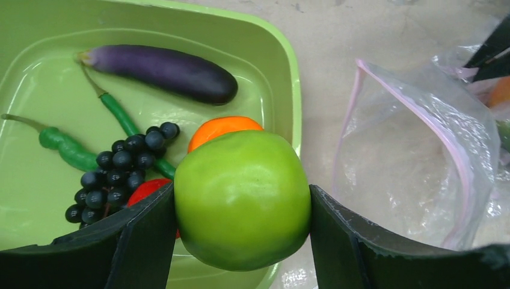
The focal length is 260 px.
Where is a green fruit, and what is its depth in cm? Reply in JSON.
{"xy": [243, 205], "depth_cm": 10.9}
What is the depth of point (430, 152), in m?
0.32
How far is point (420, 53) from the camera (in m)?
0.34
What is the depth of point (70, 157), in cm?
27.8
